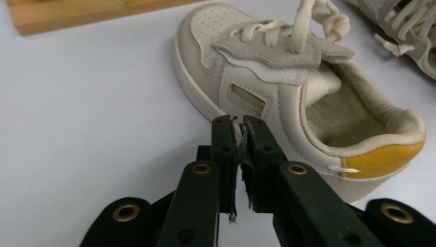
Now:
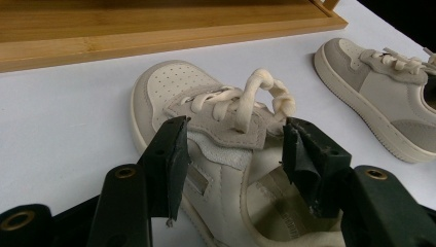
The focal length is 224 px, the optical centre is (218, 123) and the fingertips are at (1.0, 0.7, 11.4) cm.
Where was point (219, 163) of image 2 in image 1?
[275, 83]
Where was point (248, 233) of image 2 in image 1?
[310, 143]
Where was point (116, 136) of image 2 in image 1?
[164, 82]
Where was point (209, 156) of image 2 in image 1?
[265, 79]
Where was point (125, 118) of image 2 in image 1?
[170, 66]
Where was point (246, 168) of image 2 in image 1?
[303, 84]
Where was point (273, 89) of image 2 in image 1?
[319, 14]
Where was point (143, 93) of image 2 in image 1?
[187, 35]
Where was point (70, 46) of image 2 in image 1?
[108, 1]
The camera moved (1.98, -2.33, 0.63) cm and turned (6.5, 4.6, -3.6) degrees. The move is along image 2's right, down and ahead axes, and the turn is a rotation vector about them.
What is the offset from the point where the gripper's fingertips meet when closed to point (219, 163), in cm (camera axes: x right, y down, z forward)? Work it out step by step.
Match in image 1: (275, 83)
Lens distortion: small
Without the rotation = (275, 83) rotated by (-6.5, -4.6, 3.6) degrees = (257, 112)
Shift in y = 112 − 163 = -51 px
Pixels from centre = 112 − 123 = -11 px
Depth = (focal length × move down − pixels from centre × move ahead) ÷ shift = (224 × (-2.33) − (-11) × 0.63) ÷ (-51) = (-521.92 − (-6.93)) ÷ (-51) = -514.99 ÷ (-51) = 10.1 cm
Right of the camera = (x − centre x) × depth ÷ focal length = (219 − 218) × 10.1 ÷ 224 = 0.0 cm
Down from the camera = (y − centre y) × depth ÷ focal length = (163 − 123) × 10.1 ÷ 224 = 1.8 cm
From the fingertips = (right, down, depth) − fingertips = (0.0, 1.8, 10.1) − (1.0, 0.7, 11.4) = (-1.0, 1.1, -1.3) cm
If I closed now, would that point be between the fingertips? yes
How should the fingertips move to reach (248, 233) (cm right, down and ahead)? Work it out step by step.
Match in image 1: (310, 143)
Lens distortion: small
Without the rotation = (310, 143) rotated by (-6.5, -4.6, 3.6) degrees = (289, 173)
Shift in y = 173 − 233 = -60 px
Pixels from centre = 173 − 123 = 50 px
Depth = (focal length × move down − pixels from centre × move ahead) ÷ shift = (224 × (-2.33) − 50 × 0.63) ÷ (-60) = (-521.92 − 31.5) ÷ (-60) = -553.42 ÷ (-60) = 9.2 cm
Right of the camera = (x − centre x) × depth ÷ focal length = (248 − 218) × 9.2 ÷ 224 = 1.2 cm
Down from the camera = (y − centre y) × depth ÷ focal length = (233 − 123) × 9.2 ÷ 224 = 4.5 cm
From the fingertips = (right, down, depth) − fingertips = (1.2, 4.5, 9.2) − (1.0, 0.7, 11.4) = (0.2, 3.8, -2.2) cm
If I closed now, would that point be between the fingertips? no
